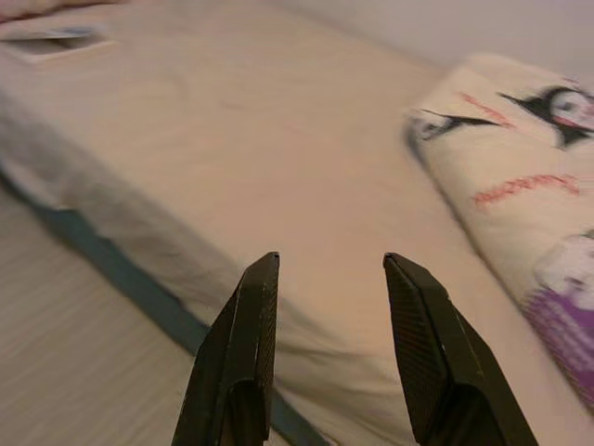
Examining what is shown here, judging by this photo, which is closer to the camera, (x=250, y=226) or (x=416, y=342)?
(x=416, y=342)

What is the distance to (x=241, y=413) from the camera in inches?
2.70

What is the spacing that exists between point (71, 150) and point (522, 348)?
2.280ft

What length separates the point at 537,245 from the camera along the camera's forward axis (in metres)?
0.452

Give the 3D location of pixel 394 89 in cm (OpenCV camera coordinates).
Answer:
(22.5, -29.6, 86.0)

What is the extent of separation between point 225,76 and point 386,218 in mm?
496

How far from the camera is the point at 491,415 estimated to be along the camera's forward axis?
62mm

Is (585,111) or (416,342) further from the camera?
(585,111)

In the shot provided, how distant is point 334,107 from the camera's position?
785 mm

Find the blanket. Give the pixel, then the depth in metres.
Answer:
[521,176], 0.518 metres

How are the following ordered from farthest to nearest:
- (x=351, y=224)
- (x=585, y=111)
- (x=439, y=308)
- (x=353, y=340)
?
(x=585, y=111) → (x=351, y=224) → (x=353, y=340) → (x=439, y=308)

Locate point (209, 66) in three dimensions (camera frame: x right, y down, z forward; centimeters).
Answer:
(-19.5, -34.0, 83.9)

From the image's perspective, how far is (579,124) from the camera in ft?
2.421

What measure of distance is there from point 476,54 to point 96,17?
0.933 m

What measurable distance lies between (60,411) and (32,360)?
0.133 meters

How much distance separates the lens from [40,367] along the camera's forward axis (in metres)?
0.808

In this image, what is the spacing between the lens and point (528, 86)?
0.812m

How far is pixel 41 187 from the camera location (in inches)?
28.44
